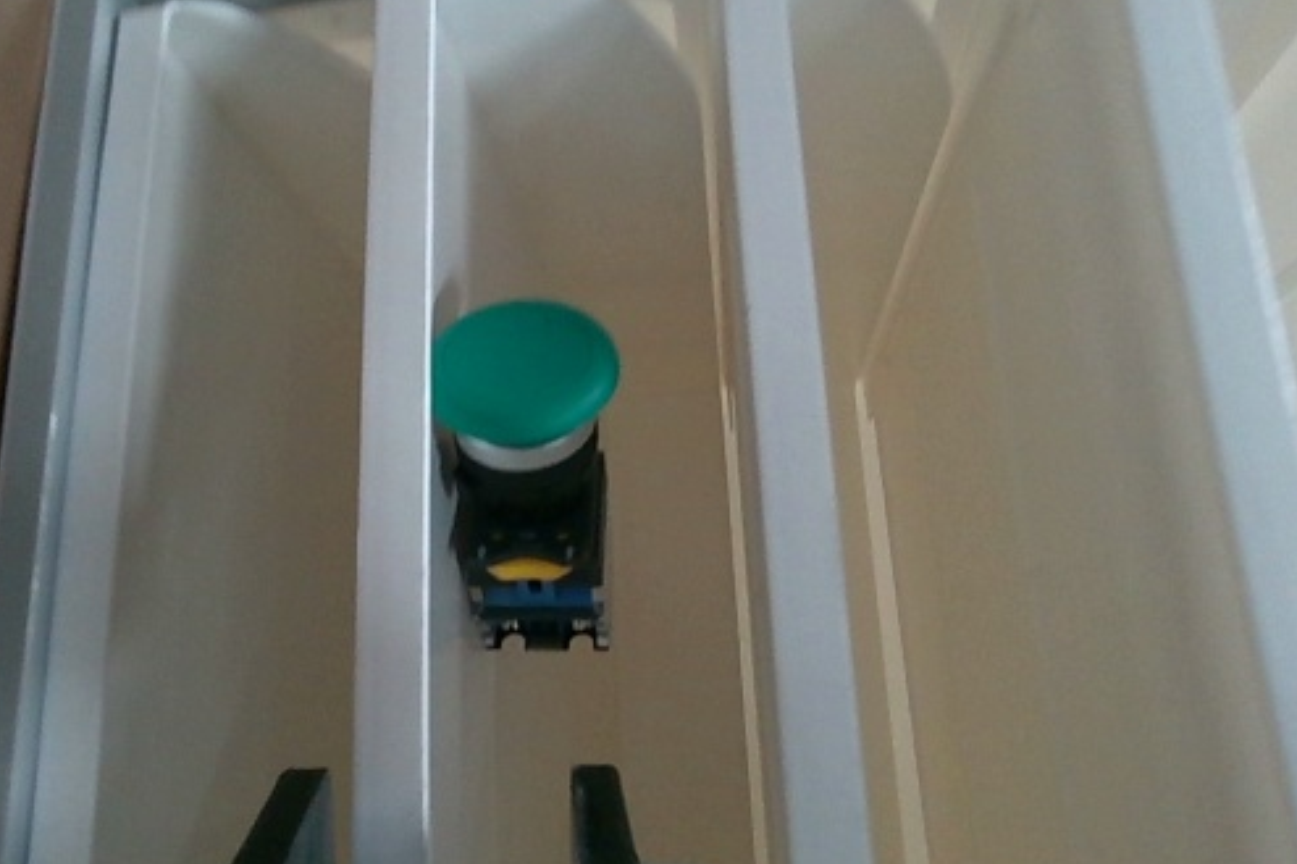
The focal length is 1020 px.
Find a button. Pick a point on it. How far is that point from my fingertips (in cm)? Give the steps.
Where the fingertips would meet: at (453, 824), depth ≈ 16.4 cm
Button: at (521, 361), depth ≈ 19.2 cm
Forward = object depth − fingertip depth = 19.2 − 16.4 = 2.8 cm
Right of the fingertips ≈ 1.1 cm
Down from the fingertips ≈ -7.7 cm
Distance = √(forward² + right² + down²) = √(2.8² + 1.1² + (-7.7)²) = 8.3 cm
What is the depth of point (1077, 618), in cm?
21.3
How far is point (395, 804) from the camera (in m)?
0.161
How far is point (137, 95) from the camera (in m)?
0.216
